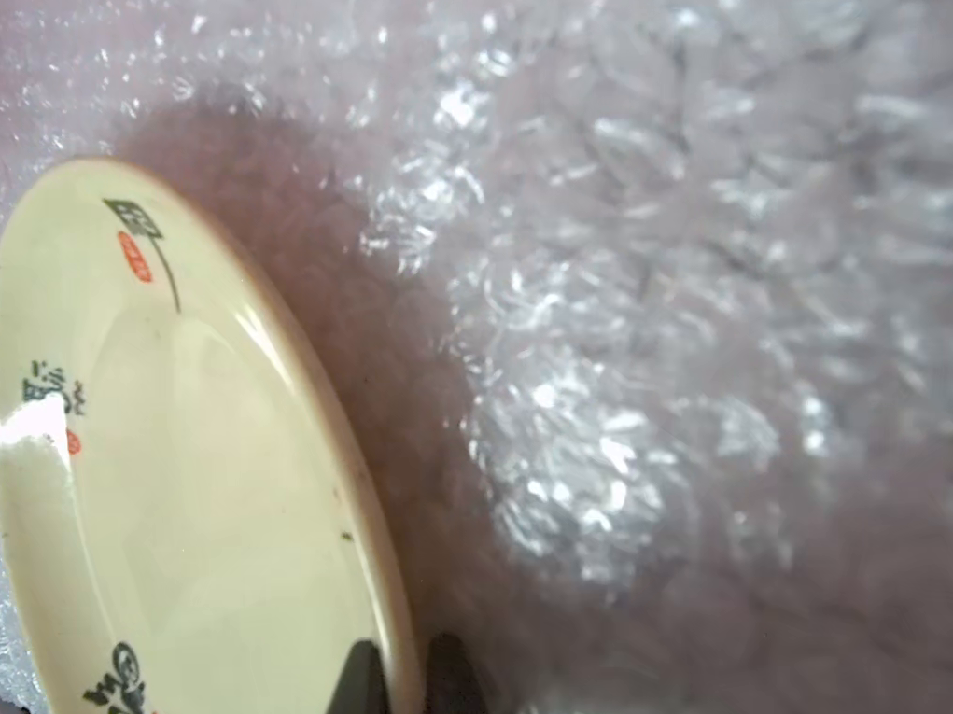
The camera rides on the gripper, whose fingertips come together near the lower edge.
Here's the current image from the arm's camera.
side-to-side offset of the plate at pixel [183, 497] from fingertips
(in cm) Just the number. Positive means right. -5.1
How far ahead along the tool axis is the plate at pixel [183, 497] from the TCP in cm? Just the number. 4.8
